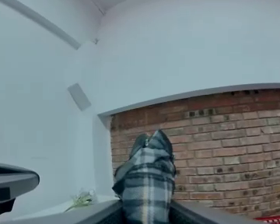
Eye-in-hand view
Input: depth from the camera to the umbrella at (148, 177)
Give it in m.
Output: Estimated at 0.082 m.
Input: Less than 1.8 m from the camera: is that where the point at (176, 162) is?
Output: yes
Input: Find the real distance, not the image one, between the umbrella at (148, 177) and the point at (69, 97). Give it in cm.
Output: They're about 111.2 cm apart.
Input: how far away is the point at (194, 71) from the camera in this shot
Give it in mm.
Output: It's about 760 mm away.
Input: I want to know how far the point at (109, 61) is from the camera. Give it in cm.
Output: The point at (109, 61) sits about 115.1 cm away.
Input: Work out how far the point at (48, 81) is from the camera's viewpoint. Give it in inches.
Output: The point at (48, 81) sits about 32.5 in away.
